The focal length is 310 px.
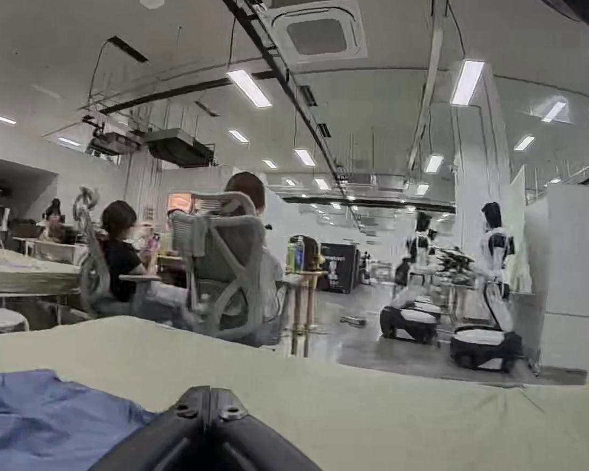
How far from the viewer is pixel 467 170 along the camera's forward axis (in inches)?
216.63

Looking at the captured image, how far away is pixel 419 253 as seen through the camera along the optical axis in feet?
11.68

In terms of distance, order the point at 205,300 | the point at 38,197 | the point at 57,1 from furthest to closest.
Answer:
1. the point at 38,197
2. the point at 57,1
3. the point at 205,300

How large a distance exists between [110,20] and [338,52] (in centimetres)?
417.8

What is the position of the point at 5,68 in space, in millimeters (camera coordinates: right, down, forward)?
(-6227, -4135, 4139)

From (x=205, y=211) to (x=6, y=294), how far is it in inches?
50.50

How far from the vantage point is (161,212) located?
734.1 centimetres

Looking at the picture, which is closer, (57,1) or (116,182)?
(57,1)

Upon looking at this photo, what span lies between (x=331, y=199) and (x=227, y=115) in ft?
11.31

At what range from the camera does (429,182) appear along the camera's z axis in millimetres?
7231

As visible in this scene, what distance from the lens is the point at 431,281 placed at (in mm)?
3708

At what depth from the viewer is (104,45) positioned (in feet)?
15.22

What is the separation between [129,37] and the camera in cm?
458.7

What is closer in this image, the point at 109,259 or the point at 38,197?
the point at 109,259

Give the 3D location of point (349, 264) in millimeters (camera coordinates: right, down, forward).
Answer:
(1340, 675, 7459)

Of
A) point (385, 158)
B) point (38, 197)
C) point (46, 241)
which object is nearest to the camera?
point (46, 241)

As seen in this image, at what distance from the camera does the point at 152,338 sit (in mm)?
971

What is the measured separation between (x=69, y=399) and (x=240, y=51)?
5.82m

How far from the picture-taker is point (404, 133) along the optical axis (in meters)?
7.61

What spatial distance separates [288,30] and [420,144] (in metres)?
5.20

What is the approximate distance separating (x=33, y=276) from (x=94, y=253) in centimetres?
43.3

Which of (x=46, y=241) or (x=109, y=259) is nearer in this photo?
(x=109, y=259)

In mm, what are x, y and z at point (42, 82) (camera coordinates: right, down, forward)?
(-5775, -3961, 5113)
